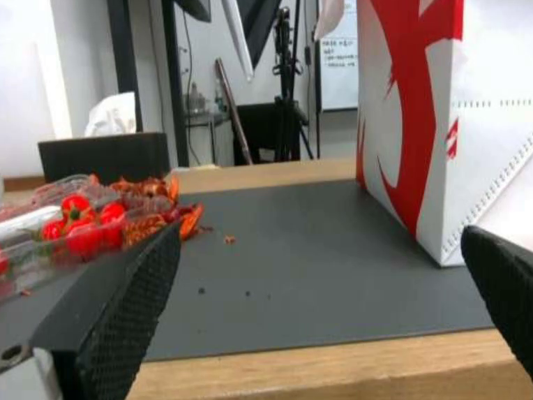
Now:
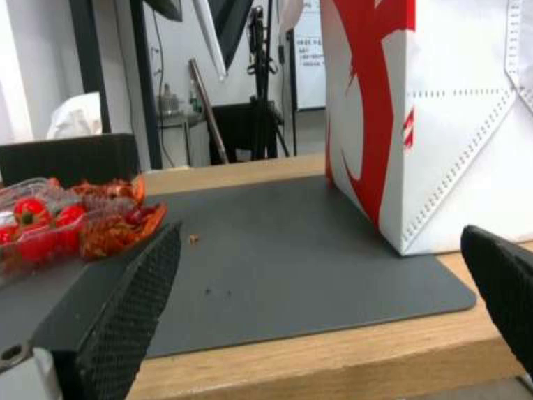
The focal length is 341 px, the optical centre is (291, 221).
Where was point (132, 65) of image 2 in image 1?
[163, 65]
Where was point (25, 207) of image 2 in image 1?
[72, 203]
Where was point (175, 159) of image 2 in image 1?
[201, 157]
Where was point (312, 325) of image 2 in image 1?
[353, 333]
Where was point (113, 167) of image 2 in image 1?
[146, 165]
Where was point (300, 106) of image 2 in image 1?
[324, 107]
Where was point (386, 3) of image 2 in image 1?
[431, 11]
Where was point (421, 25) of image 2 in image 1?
[468, 34]
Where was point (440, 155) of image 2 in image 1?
[484, 166]
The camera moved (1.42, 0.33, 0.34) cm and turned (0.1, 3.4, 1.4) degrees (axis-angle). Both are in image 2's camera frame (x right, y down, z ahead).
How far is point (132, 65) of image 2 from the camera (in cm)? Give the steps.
Match in image 1: (163, 65)
Lens distortion: small, but non-square pixels can throw off triangulation
Estimated depth ≈ 118.0 cm
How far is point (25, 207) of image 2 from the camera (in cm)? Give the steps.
Match in image 1: (72, 203)
Lens distortion: small
Without the rotation = (72, 203) rotated by (-0.1, -3.4, -1.4) degrees = (42, 209)
Shift in x = 42 - 25 = 17 px
Pixels from centre = 42 - 291 = -249 px
Depth = (focal length × move right - pixels from centre × move ahead) / shift = (341 × 1.42 - (-249) × 0.34) / 17 = (484.22 - (-84.66)) / 17 = 568.88 / 17 = 33.5 cm
